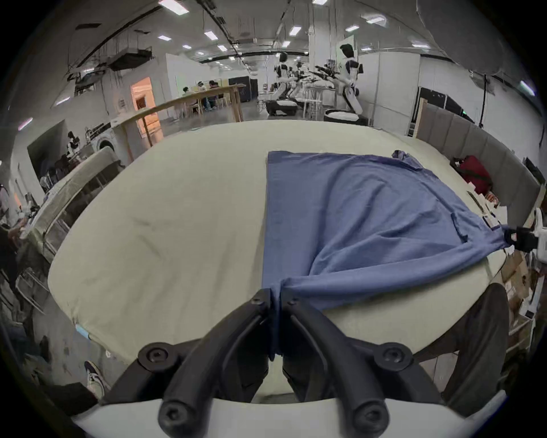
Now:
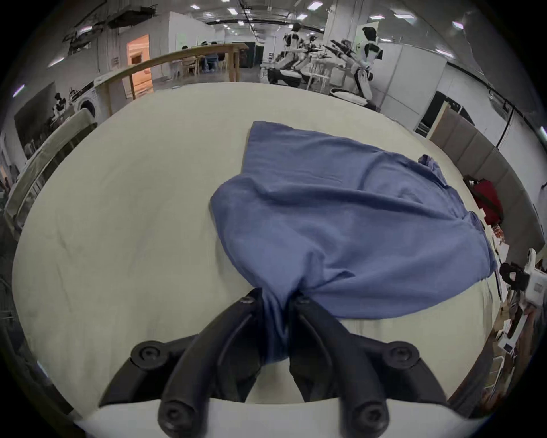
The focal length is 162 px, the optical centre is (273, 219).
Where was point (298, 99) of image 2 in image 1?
[296, 130]
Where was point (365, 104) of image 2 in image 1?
[357, 120]
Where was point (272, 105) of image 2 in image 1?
[278, 138]
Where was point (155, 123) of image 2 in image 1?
[197, 156]
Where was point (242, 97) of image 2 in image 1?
[255, 134]
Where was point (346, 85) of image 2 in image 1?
[338, 104]
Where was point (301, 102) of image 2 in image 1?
[299, 132]
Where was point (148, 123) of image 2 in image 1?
[191, 156]
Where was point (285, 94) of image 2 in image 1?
[285, 127]
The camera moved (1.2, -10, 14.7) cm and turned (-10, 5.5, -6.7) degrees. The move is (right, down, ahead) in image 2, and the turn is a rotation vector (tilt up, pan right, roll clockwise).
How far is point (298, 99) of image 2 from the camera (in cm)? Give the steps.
In image 1: (296, 130)
Lens distortion: too large to triangulate
Estimated depth: about 46.7 cm
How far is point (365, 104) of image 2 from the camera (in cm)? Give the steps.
In image 1: (357, 120)
Lens distortion: too large to triangulate
Estimated depth: about 164.8 cm
